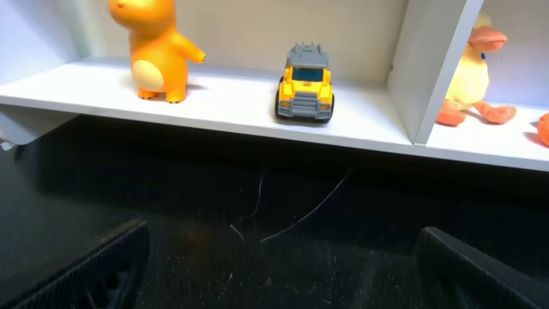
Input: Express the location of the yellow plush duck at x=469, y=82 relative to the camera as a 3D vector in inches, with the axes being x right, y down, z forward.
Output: (9.1, -3.3, 12.4)
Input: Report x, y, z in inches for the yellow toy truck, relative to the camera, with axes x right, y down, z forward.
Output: (1.5, -2.2, 11.2)
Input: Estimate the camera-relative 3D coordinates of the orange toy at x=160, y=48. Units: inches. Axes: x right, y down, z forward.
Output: (-4.7, -4.7, 12.2)
